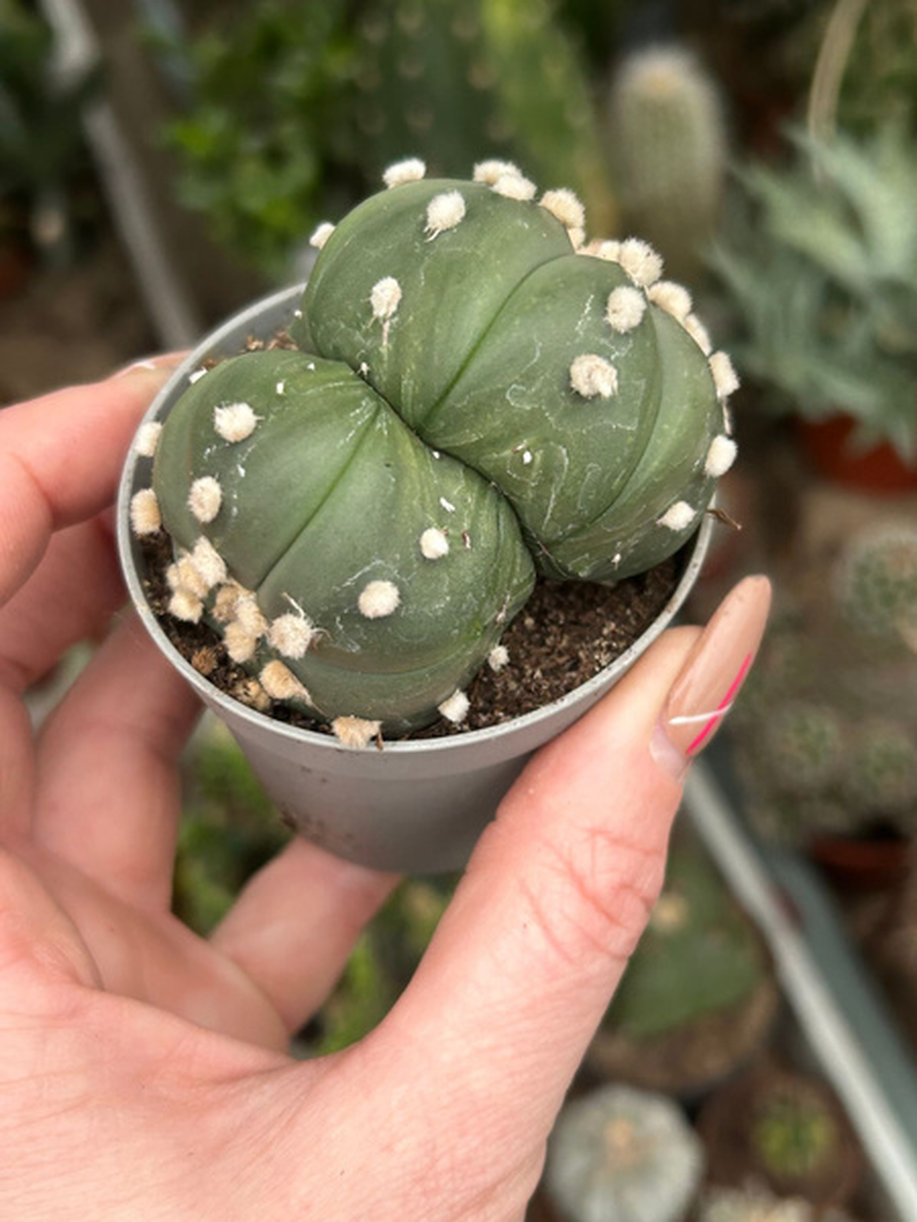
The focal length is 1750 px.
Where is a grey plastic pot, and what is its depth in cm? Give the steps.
Pixel: (371, 781)
Edges: (147, 414), (473, 842)
Size in pixels = sqrt((473 - 147)^2 + (842 - 414)^2) = 538 px
Real size: about 5.8 cm
Distance = focal length * real size / size in pixels = 1750 * 5.8 / 538 = 18.9 cm
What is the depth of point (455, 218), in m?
0.161
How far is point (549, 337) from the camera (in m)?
0.159
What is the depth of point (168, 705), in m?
0.223
